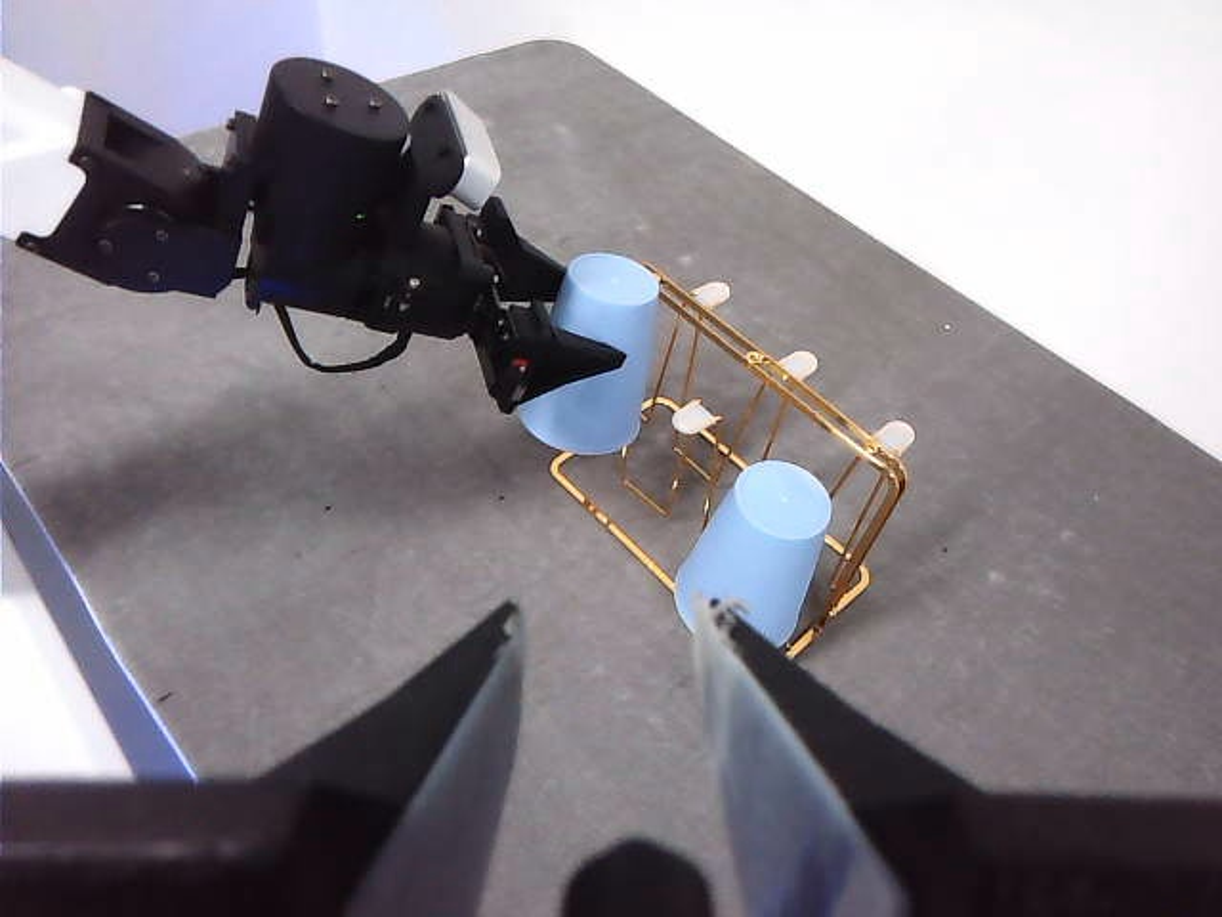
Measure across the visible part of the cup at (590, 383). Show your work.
True size ~ 12.8 cm
Edge pixels: (568, 450), (633, 260)
Size in the image = sqrt((633 - 568)**2 + (450 - 260)**2) = 201 px
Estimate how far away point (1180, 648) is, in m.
0.627
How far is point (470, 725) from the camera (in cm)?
9.4
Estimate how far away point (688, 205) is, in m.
0.899
